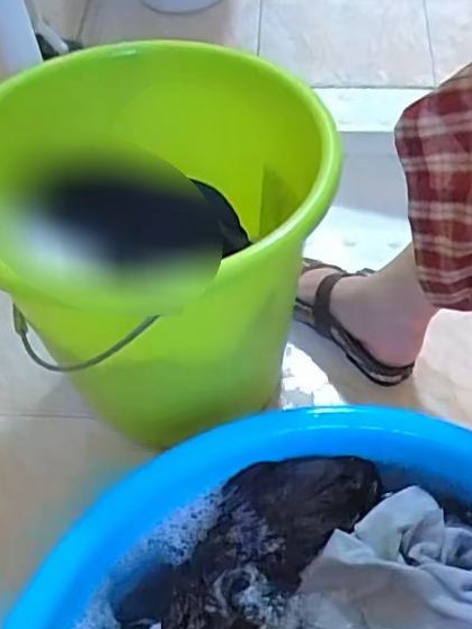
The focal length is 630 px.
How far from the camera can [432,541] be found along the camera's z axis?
1.450 ft

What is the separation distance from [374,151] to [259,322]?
2.005 ft

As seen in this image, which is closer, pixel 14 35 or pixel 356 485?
pixel 356 485

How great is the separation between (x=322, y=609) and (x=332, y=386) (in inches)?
12.72

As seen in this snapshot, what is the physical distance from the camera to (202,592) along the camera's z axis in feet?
1.532

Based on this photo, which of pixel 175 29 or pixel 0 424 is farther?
pixel 175 29

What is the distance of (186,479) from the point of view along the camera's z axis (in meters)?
0.507

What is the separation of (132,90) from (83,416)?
343 mm

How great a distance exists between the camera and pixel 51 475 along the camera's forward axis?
664 mm

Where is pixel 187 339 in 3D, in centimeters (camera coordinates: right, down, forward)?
(-3.8, 2.1, 50.7)

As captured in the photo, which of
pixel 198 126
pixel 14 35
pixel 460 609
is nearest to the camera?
pixel 460 609

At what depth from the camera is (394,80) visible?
1.077m

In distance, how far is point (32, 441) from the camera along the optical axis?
69.1cm

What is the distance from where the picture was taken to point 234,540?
49.2 centimetres

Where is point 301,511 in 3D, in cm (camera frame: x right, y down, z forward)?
(5.1, 15.4, 48.0)

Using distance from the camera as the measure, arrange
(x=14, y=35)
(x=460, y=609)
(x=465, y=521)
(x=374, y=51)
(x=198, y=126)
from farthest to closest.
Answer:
1. (x=374, y=51)
2. (x=14, y=35)
3. (x=198, y=126)
4. (x=465, y=521)
5. (x=460, y=609)

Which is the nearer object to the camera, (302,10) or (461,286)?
(461,286)

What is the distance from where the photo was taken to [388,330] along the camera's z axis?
68.7 cm

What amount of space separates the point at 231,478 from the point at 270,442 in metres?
0.044

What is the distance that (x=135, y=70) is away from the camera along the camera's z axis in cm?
60.8

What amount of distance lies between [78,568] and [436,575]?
0.875ft

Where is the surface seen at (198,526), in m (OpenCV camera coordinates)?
(-0.030, 0.172, 0.501)

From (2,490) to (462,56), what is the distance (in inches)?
40.08
